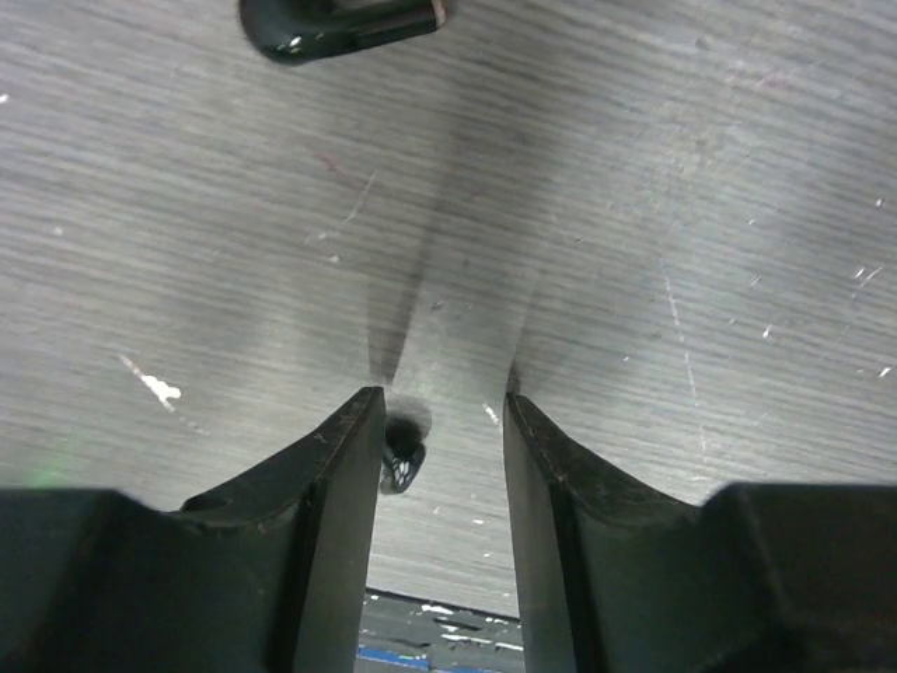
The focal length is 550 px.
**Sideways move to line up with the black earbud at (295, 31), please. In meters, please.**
That's 0.023 meters to the left.

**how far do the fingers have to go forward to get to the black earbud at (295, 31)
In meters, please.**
0.012 meters in the pointing direction.

